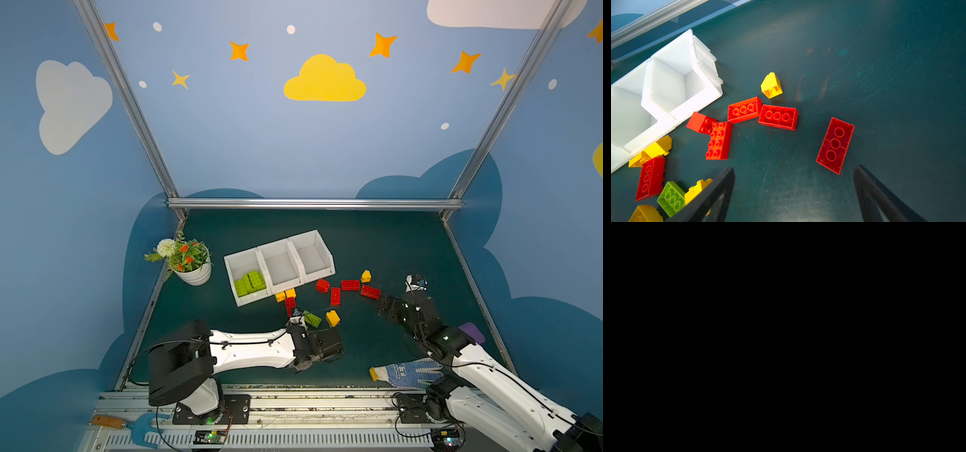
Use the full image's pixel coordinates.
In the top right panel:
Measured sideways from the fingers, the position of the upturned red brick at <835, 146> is 2.6 inches right.
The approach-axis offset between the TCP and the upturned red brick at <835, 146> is 2.7 inches.
